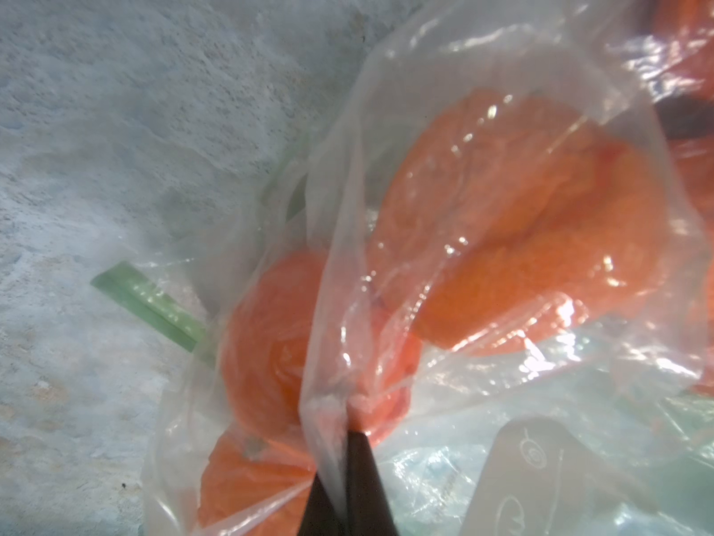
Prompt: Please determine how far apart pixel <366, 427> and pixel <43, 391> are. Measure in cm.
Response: 16.1 centimeters

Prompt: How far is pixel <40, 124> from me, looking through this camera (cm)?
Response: 10.3 centimeters

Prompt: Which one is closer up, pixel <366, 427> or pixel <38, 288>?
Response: pixel <366, 427>

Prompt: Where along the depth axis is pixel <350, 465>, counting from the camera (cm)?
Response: 7.8 centimeters

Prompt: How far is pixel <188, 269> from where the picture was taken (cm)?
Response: 13.0 centimeters

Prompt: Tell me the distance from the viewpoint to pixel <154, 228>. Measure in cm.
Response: 12.2 centimeters

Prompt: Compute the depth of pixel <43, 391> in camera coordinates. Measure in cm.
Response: 13.8 centimeters

